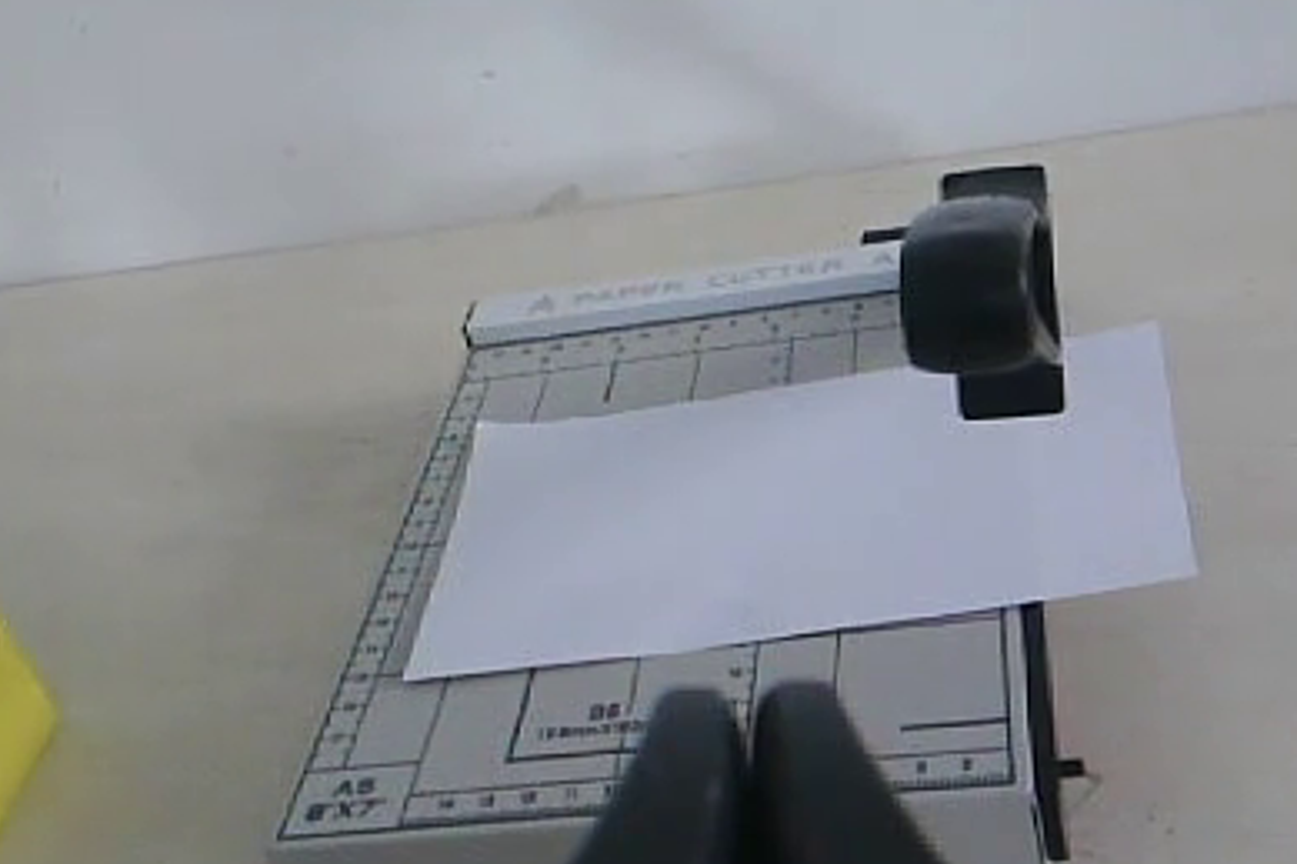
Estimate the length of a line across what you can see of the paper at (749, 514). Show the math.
Actual span: about 20.5 cm
Endpoints: (441, 560), (1174, 451)
Span in the image = sqrt((1174 - 441)^2 + (560 - 451)^2) = 741 px
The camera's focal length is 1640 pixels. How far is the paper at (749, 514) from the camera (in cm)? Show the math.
Distance from the camera = focal length * actual span / span in the image = 1640 * 20.5 / 741 = 45.4 cm
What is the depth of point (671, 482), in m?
0.47
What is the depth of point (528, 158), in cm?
70.2
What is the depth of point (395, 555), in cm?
47.5
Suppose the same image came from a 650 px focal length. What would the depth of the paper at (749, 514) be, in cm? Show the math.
Distance from the camera = focal length * actual span / span in the image = 650 * 20.5 / 741 = 18.0 cm
